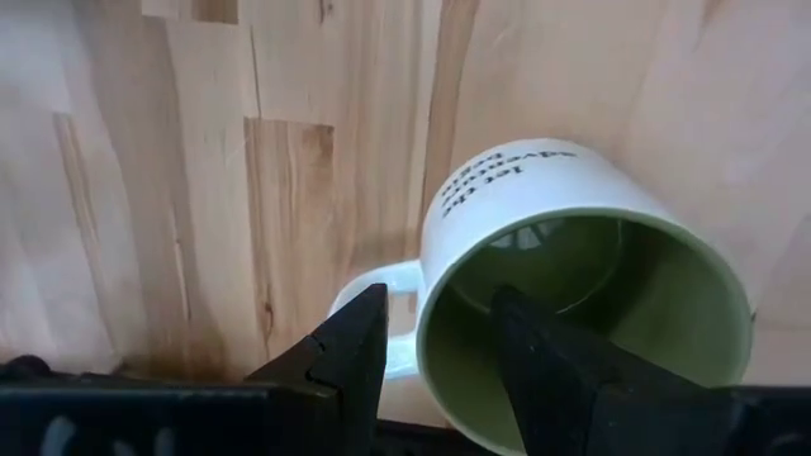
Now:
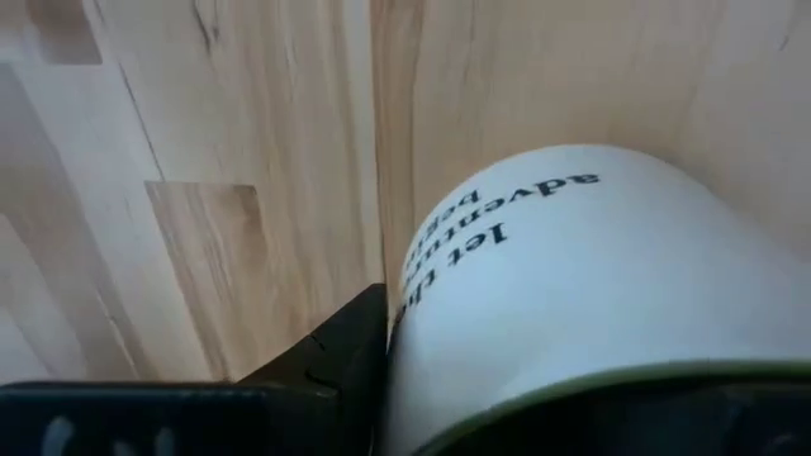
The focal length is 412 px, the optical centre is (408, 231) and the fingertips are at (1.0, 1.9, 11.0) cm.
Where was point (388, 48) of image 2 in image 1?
[450, 30]
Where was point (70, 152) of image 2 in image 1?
[188, 91]
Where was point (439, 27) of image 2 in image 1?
[485, 20]
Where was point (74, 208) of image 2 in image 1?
[176, 138]
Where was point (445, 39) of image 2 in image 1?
[488, 29]
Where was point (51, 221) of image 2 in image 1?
[152, 149]
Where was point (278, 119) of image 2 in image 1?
[362, 76]
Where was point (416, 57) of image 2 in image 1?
[468, 39]
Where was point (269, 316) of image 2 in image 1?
[321, 238]
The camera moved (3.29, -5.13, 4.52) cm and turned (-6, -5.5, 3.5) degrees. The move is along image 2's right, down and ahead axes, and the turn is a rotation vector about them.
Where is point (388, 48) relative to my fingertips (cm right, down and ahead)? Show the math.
Match in image 1: (450, 30)
Lens distortion: small
Without the rotation = (450, 30) rotated by (6, 5.5, -3.5) degrees = (480, -33)
Parallax in x = 480 - 388 = 92 px
Pixels from centre = 480 - 408 = 72 px
Depth = (focal length × move right - pixels from centre × move ahead) / parallax = (412 × 3.29 - 72 × 4.52) / 92 = (1355.48 - 325.44) / 92 = 1030.04 / 92 = 11.2 cm
Right of the camera = (x - centre x) × depth / focal length = (388 - 408) × 11.2 / 412 = -0.5 cm
Down from the camera = (y - centre y) × depth / focal length = (48 - 231) × 11.2 / 412 = -5.0 cm
Offset = (right, down, depth) - fingertips = (-0.5, -5.0, 11.2) - (1.0, 1.9, 11.0) = (-1.5, -6.9, 0.2) cm
Between the fingers? no
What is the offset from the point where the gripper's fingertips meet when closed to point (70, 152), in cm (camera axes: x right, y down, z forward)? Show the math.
Match in image 1: (188, 91)
Lens distortion: small
Without the rotation = (188, 91) rotated by (6, 5.5, -3.5) degrees = (220, 62)
Parallax in x = 220 - 70 = 150 px
Pixels from centre = 220 - 408 = -188 px
Depth = (focal length × move right - pixels from centre × move ahead) / parallax = (412 × 3.29 - (-188) × 4.52) / 150 = (1355.48 - (-849.76)) / 150 = 2205.24 / 150 = 14.7 cm
Right of the camera ≈ -12.3 cm
Down from the camera ≈ -2.9 cm
Offset = (right, down, depth) - fingertips = (-12.3, -2.9, 14.7) - (1.0, 1.9, 11.0) = (-13.3, -4.8, 3.7) cm
Between the fingers? no
